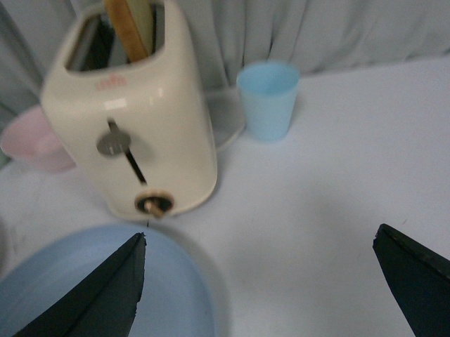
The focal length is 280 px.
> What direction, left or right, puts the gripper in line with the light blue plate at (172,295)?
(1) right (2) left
2
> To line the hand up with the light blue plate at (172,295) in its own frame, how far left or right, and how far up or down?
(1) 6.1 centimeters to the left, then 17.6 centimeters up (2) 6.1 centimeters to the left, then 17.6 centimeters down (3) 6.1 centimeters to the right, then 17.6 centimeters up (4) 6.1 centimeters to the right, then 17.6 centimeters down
2
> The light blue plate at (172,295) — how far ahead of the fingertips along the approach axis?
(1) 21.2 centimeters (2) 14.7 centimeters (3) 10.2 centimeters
3
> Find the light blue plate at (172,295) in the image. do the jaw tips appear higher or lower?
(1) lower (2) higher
2
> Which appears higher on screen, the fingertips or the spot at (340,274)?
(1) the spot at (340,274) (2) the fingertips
2
